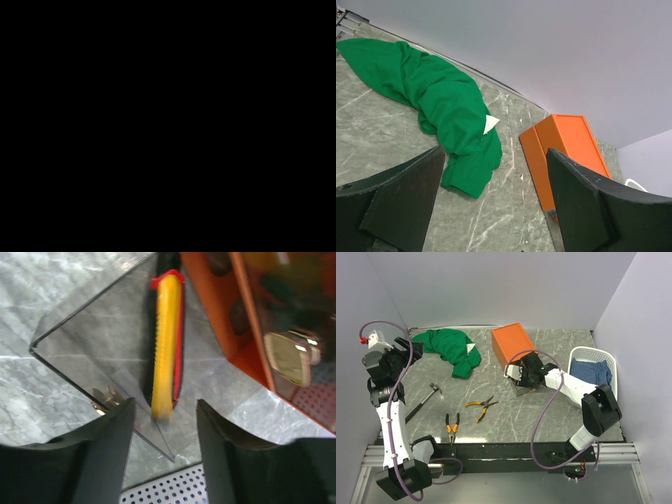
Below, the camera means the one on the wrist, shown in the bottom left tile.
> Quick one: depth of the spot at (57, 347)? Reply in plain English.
The distance between the lens and the spot at (57, 347) is 171mm.
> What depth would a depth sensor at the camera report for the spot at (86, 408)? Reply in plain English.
In camera coordinates, the spot at (86, 408) has a depth of 211mm.
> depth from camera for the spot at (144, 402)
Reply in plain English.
From where the picture was taken, the spot at (144, 402) is about 239mm away.
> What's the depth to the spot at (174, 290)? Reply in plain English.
The distance between the lens and the spot at (174, 290) is 144mm.
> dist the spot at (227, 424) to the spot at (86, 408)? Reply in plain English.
The segment joining the spot at (227, 424) and the spot at (86, 408) has a length of 163mm.
